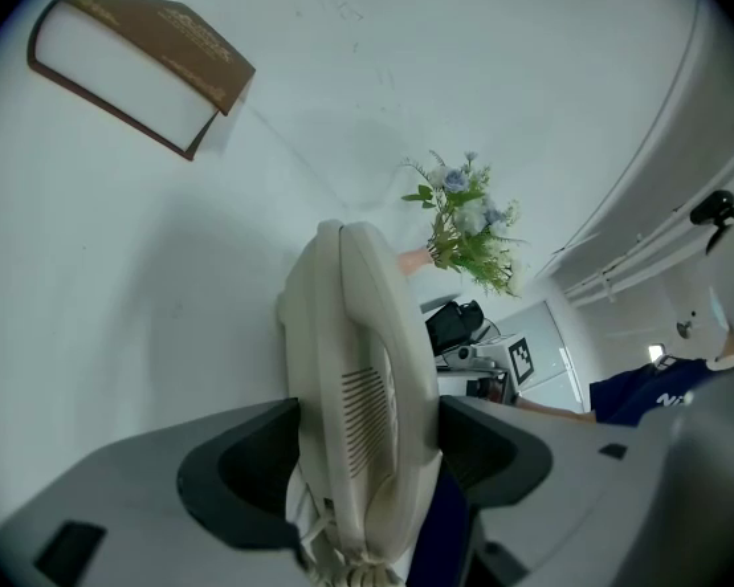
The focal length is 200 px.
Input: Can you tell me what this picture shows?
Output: A wrist-camera view of a gripper holding a cream-coloured corded telephone by a white surface, with a brown box-like object, a bunch of flowers and part of a person in a navy shirt also in view.
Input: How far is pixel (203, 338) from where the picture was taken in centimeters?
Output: 8.7
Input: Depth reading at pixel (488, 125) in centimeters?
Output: 32.5
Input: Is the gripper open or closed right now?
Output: It is closed around a telephone, with the jaws held apart by it.
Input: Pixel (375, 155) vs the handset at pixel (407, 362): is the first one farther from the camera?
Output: yes
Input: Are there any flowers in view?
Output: Yes, a small bouquet.
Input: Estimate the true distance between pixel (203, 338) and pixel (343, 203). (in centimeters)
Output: 45.0
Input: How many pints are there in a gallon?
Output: There are eight pints in a gallon.
